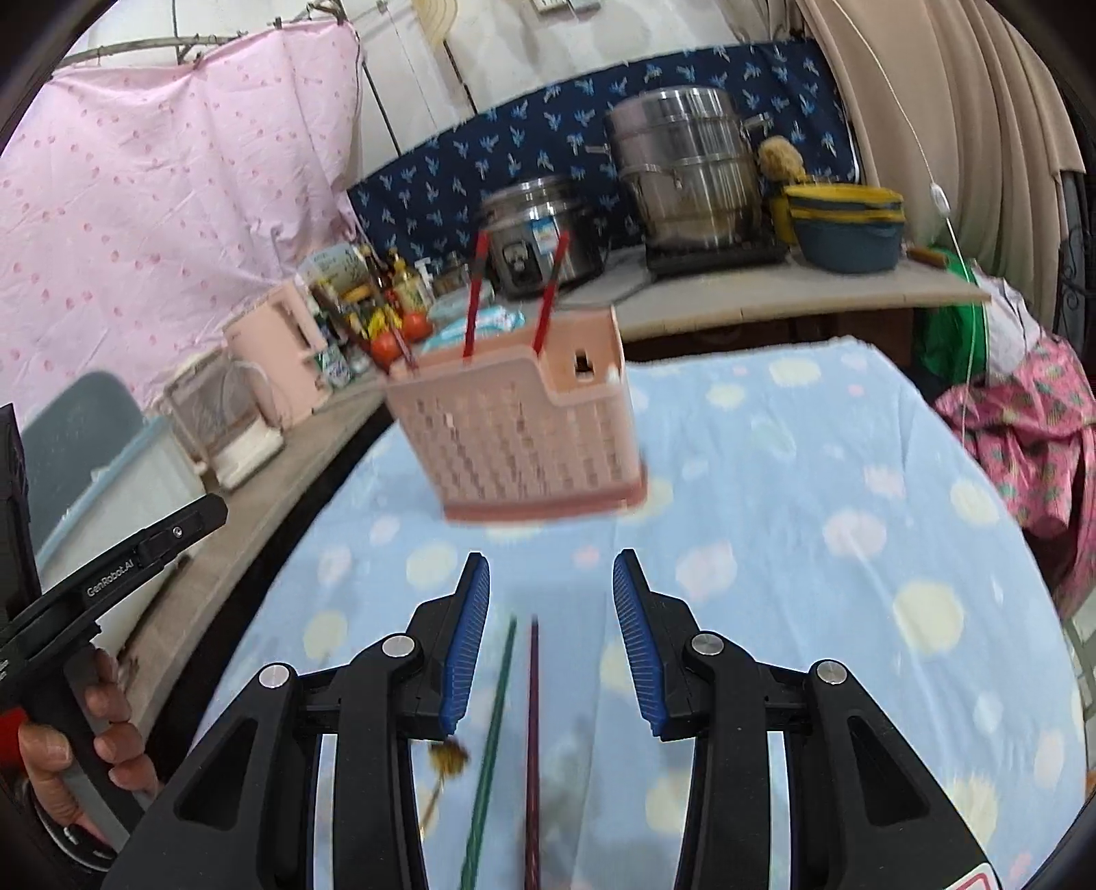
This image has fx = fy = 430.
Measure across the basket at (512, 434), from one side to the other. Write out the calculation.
Physical size ≈ 15.4 cm
Edge pixels: (497, 335), (531, 519)
Size in the image = √((531 − 497)² + (519 − 335)²) = 187 px
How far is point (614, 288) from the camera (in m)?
0.79
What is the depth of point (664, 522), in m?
0.31
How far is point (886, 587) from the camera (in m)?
0.20
